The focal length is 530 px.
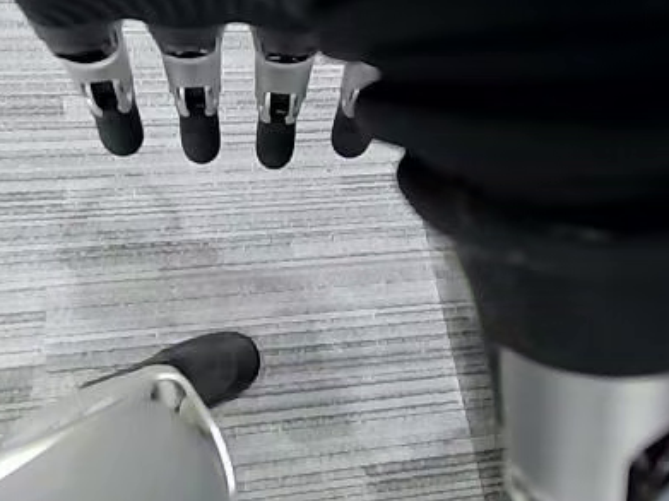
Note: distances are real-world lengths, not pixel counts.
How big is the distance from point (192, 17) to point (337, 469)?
0.548 m

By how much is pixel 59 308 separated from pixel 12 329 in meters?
0.047

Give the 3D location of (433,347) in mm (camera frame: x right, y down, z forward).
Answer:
(108, 108, 616)

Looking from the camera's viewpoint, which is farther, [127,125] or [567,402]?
[127,125]

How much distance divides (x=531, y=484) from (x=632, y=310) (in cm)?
7.3

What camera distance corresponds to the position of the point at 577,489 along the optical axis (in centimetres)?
12.7

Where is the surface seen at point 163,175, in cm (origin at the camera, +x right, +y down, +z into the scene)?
(-19.5, -8.5, 58.5)

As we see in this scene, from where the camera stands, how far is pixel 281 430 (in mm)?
556

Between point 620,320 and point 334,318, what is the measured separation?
52.5 centimetres

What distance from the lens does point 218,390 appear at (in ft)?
1.760

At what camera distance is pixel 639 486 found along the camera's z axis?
0.138 m

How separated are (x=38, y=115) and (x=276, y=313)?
35.0cm

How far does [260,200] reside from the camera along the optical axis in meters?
0.606

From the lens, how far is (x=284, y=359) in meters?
0.572

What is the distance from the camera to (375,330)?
60.4cm

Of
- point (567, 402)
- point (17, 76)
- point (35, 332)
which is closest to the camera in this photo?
point (567, 402)

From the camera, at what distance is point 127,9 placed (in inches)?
3.01

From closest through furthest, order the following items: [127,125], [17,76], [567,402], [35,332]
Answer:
[567,402] < [127,125] < [35,332] < [17,76]

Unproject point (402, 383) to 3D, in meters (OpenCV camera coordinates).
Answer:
(0.072, 0.144, 0.598)

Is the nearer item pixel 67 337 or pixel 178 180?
pixel 67 337

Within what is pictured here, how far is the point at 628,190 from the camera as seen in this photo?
0.191 feet

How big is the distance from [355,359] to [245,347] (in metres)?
0.120

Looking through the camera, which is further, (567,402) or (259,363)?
(259,363)
